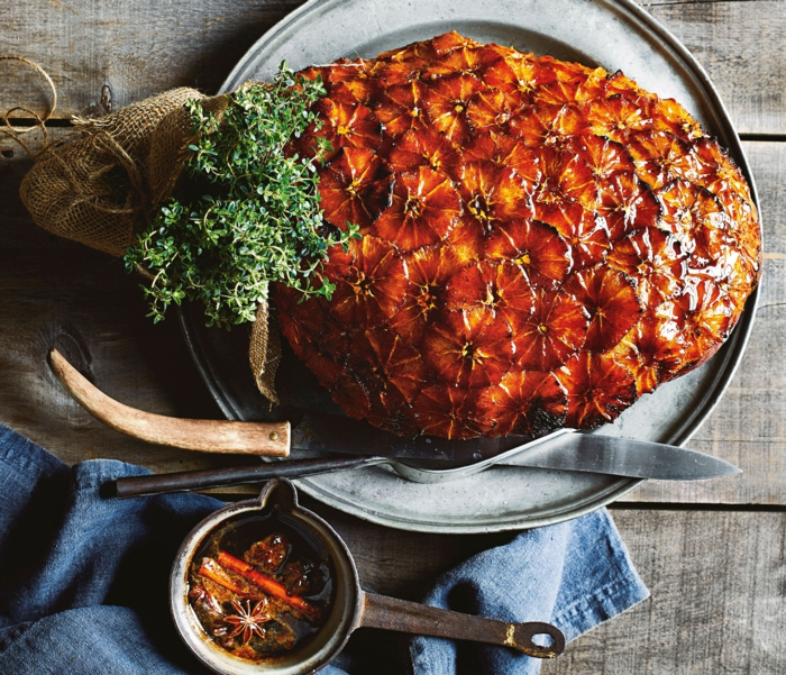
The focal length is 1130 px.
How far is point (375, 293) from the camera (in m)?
0.583
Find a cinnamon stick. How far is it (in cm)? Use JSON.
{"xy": [267, 584], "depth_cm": 70.0}
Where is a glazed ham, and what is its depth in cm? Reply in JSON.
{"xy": [514, 242], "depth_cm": 57.4}
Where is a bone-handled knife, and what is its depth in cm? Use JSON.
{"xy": [369, 445], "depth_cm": 69.7}
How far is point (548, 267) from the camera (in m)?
0.575
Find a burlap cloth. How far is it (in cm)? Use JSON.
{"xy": [130, 189], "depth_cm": 65.2}
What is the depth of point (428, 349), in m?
0.588
